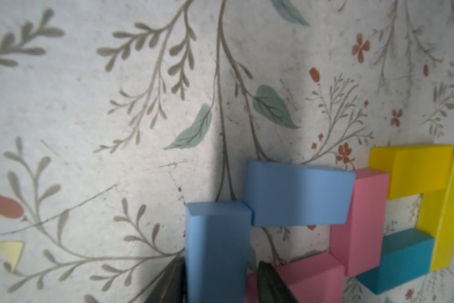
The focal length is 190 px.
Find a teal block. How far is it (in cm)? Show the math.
Pixel: (400, 263)
Edges: (359, 275), (434, 243)
Apparent size = √((434 − 359)² + (275 − 243)²) = 82 px
Actual size ≈ 6.4 cm
Depth = focal length × actual size ÷ apparent size = 190 × 6.4 ÷ 82 = 14.8 cm
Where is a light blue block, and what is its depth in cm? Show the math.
Pixel: (298, 196)
Edges: (296, 225), (301, 165)
Apparent size = √((301 − 296)² + (225 − 165)²) = 60 px
Actual size ≈ 3.0 cm
Depth = focal length × actual size ÷ apparent size = 190 × 3.0 ÷ 60 = 9.5 cm
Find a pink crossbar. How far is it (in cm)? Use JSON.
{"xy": [361, 240], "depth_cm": 11.7}
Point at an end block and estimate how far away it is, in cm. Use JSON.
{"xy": [218, 231], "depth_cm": 8.1}
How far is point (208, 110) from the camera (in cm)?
8.9
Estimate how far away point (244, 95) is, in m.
0.093
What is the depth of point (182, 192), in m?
0.092
